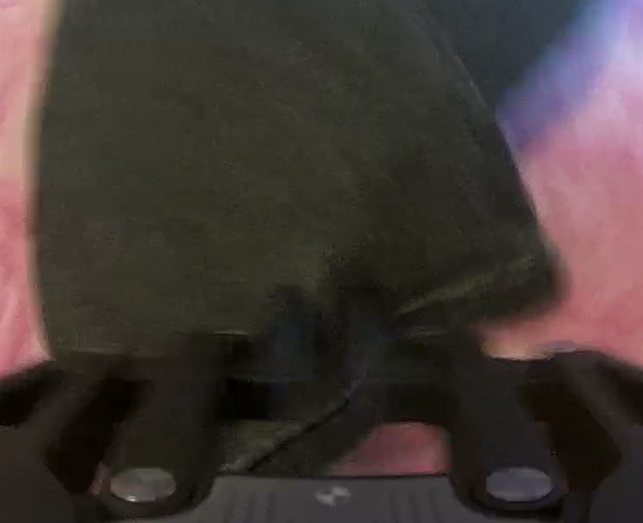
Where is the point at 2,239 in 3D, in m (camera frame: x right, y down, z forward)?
(-0.126, -0.005, 0.234)

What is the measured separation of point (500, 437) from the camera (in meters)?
0.073

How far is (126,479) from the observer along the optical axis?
0.217 ft

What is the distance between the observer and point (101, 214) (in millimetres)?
205

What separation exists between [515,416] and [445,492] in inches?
0.68

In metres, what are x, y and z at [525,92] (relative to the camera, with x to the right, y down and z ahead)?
(0.067, -0.054, 0.198)

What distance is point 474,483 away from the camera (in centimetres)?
6.6

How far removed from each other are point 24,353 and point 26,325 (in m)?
0.011

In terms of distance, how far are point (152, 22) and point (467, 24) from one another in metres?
0.112

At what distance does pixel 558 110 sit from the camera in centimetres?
19.9

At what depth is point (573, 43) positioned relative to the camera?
0.198 metres

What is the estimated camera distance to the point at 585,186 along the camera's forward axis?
0.193m

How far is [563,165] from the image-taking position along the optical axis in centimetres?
19.6

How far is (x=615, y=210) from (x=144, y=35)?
172 millimetres

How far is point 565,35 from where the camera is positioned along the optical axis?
19.8cm

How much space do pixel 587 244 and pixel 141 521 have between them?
165 millimetres

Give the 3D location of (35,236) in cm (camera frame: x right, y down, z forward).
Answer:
(-10.6, -0.6, 22.3)

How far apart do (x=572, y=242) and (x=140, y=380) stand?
0.479 ft
